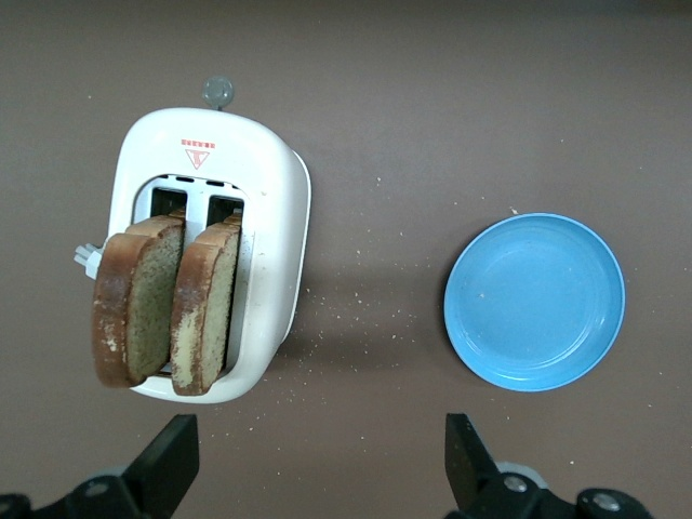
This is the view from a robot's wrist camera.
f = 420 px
true width of the blue plate located at (534, 296) - 8 inches
nearer of the toasted slice located at (137, 269) and the blue plate located at (534, 296) - the toasted slice
